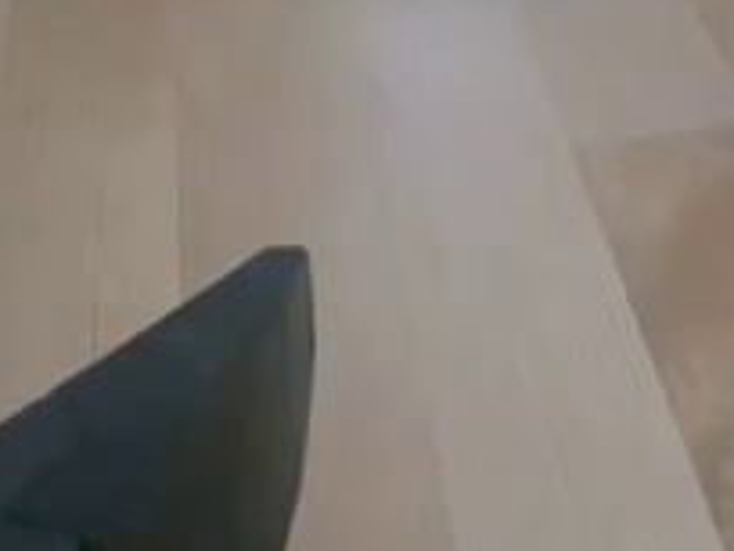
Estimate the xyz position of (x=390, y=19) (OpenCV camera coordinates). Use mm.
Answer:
(6, -69, 312)

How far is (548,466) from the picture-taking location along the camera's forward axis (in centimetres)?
21.6

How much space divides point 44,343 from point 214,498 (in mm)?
175

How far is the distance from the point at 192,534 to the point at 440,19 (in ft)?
0.814

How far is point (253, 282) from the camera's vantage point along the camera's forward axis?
105mm

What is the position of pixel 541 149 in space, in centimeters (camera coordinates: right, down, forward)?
(4.1, -3.0, 27.3)

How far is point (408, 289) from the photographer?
0.248 meters

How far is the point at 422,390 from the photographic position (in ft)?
0.758

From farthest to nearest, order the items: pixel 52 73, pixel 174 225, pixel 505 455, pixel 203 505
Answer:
pixel 52 73
pixel 174 225
pixel 505 455
pixel 203 505

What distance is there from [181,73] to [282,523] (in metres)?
0.220

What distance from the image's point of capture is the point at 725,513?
0.206m

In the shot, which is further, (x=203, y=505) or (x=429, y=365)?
(x=429, y=365)

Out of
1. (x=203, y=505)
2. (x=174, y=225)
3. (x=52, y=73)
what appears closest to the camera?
(x=203, y=505)

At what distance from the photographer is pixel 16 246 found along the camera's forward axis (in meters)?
0.268

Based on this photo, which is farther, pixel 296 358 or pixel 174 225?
pixel 174 225

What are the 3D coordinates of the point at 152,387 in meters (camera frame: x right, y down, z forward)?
(-0.015, 0.007, 0.084)

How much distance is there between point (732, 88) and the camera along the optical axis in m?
0.281

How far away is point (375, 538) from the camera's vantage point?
211 millimetres

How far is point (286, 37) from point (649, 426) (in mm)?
149

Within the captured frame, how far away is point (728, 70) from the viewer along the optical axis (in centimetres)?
28.5

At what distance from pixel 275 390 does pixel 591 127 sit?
19.6 centimetres

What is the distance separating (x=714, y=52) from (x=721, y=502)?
129 millimetres
